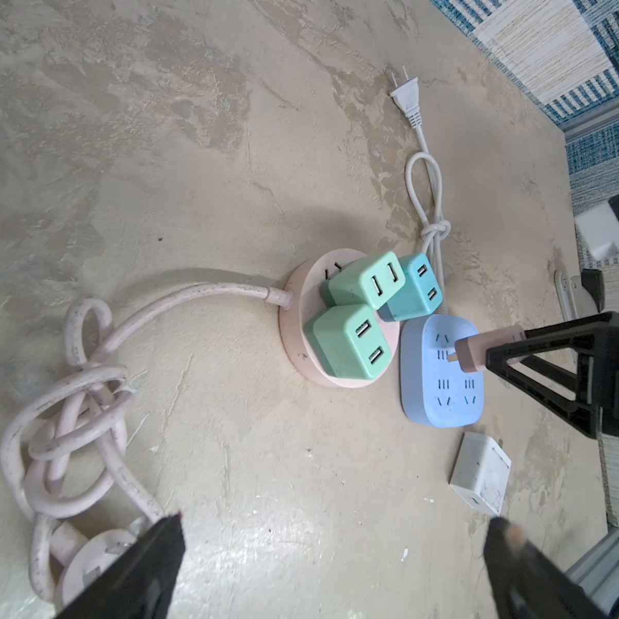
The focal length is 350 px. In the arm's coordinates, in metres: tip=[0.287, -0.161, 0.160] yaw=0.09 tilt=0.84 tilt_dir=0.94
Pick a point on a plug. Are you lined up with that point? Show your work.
Plug: pixel (345, 336)
Where the gripper would land, going straight down: (184, 415)
Offset right in the picture ~ 0.068 m
Offset up in the picture ~ 0.045 m
Picture right, in the arm's axes = (cos(yaw), sin(yaw)) = (cos(0.09), sin(0.09)) = (0.996, 0.090)
Picture up, in the arm's axes = (-sin(yaw), cos(yaw)) = (-0.090, 0.996)
Move = offset right * picture right + offset up * picture up = 0.068 * (0.996, 0.090) + 0.045 * (-0.090, 0.996) = (0.064, 0.051) m
New position = tip + move = (0.287, -0.161) + (0.064, 0.051) = (0.351, -0.110) m
Length of the move = sqrt(0.064**2 + 0.051**2) = 0.082 m
Lined up (within 0.02 m)? 0.082 >= 0.02, so no
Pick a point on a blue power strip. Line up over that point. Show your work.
Blue power strip: pixel (442, 392)
Where the gripper would land, going straight down: (184, 415)
Offset right in the picture ~ 0.217 m
Offset up in the picture ~ 0.000 m
Picture right, in the arm's axes = (cos(yaw), sin(yaw)) = (cos(0.09), sin(0.09)) = (0.996, 0.090)
Picture up, in the arm's axes = (-sin(yaw), cos(yaw)) = (-0.090, 0.996)
Move = offset right * picture right + offset up * picture up = 0.217 * (0.996, 0.090) + 0.000 * (-0.090, 0.996) = (0.216, 0.020) m
New position = tip + move = (0.287, -0.161) + (0.216, 0.020) = (0.503, -0.141) m
Length of the move = sqrt(0.216**2 + 0.020**2) = 0.217 m
Lined up before the move (within 0.02 m)? 0.217 >= 0.02, so no
